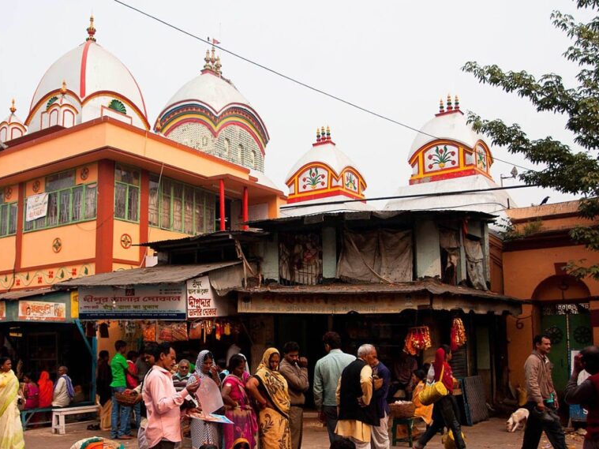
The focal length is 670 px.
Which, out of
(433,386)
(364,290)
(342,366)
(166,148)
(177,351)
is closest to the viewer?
(342,366)

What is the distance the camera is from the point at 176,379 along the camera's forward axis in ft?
26.1

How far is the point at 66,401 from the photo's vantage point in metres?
13.0

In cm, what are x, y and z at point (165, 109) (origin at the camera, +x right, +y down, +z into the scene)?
(-542, -466, 2671)

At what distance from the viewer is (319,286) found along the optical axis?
13368 mm

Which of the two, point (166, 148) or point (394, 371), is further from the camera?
point (166, 148)

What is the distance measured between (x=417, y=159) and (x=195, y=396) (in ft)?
67.7

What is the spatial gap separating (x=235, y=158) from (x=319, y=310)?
14.7 m

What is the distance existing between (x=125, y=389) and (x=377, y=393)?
608cm

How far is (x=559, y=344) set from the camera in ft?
51.4

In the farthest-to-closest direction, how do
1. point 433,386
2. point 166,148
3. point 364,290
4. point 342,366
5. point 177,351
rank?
1. point 166,148
2. point 177,351
3. point 364,290
4. point 433,386
5. point 342,366

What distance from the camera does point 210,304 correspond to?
13051mm

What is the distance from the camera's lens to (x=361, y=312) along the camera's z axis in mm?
12229

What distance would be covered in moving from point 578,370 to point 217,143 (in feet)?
67.2

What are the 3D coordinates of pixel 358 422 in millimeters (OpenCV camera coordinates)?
(613, 2064, 7002)

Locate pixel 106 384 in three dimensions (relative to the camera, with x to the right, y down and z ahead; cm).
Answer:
(-380, 315, 1292)

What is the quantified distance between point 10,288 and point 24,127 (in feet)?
23.8

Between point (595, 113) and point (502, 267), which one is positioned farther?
point (502, 267)

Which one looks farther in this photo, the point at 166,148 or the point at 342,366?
the point at 166,148

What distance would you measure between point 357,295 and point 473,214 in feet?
10.6

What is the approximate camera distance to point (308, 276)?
14.2 metres

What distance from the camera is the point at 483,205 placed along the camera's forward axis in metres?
23.3

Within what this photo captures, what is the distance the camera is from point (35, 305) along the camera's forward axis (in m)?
13.7
